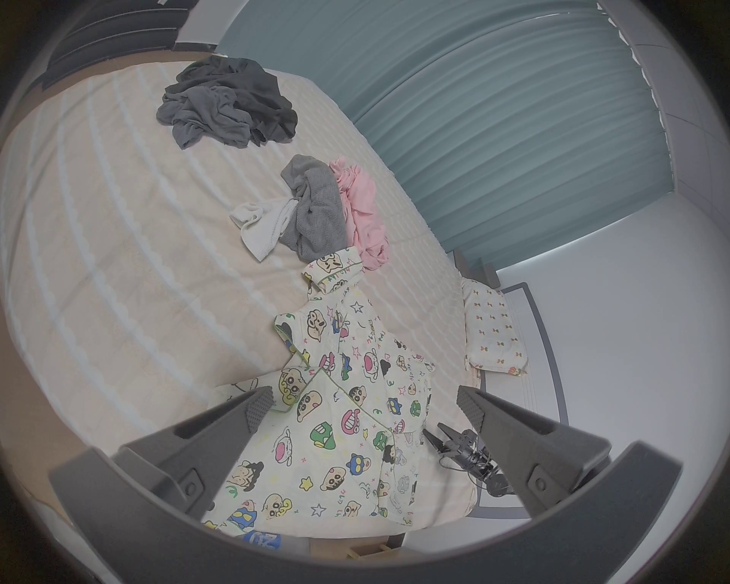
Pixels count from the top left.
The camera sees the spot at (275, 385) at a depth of 217mm.
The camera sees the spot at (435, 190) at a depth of 1345mm.
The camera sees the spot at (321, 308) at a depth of 322mm.
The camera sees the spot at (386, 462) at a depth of 336mm.
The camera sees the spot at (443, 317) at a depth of 828mm.
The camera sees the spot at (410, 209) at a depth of 1055mm.
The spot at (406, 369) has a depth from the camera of 501mm.
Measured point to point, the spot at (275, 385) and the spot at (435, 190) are 1576mm apart.
